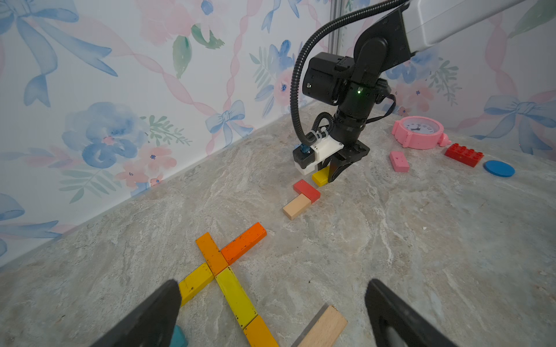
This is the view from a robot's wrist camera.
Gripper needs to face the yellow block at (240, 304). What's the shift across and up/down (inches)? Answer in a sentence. Translate 2.0 in left and 8.3 in down.
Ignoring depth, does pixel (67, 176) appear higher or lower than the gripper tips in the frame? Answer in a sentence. In the frame, pixel (67, 176) appears higher than the gripper tips.
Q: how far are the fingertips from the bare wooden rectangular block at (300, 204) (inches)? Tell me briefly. Close to 13.0 in.
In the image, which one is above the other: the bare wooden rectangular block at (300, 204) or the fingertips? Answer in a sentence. In the image, the bare wooden rectangular block at (300, 204) is above the fingertips.
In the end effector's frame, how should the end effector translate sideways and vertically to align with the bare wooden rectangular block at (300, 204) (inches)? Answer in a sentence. You'd move 2.2 in right and 6.1 in down.
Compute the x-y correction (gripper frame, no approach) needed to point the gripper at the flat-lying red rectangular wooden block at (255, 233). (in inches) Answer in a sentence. Go 1.4 in left and 7.0 in down.
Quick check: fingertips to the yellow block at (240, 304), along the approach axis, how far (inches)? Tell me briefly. Roughly 4.7 in ahead of the tips.
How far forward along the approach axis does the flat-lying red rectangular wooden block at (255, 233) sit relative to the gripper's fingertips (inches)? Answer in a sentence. I'd say 9.1 in.
